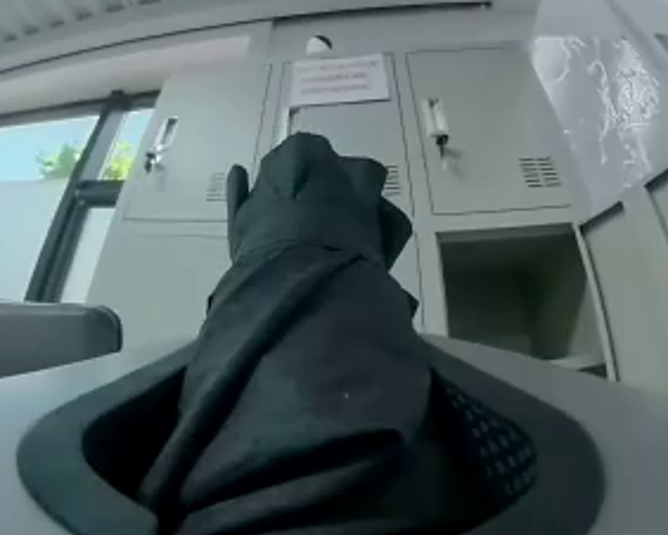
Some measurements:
**Question:** How far from the camera would you say pixel (174, 188) is? (Unit: inches)
**Answer:** 25.5 inches.

**Question:** Which is nearer in depth, pixel (543, 221) or pixel (399, 102)?
**Answer:** Pixel (543, 221).

**Question:** Let me know the depth of pixel (126, 1). (Unit: inches)
**Answer:** 55.3 inches.

**Question:** Which one is less deep in the scene, pixel (245, 159) or pixel (361, 34)?
**Answer:** Pixel (245, 159).

**Question:** Pixel (543, 221) to pixel (399, 102), how far? (Unit: inches)
**Answer:** 13.9 inches.

**Question:** How far off is pixel (429, 24) from whoever took this picture? (Unit: inches)
**Answer:** 52.6 inches.

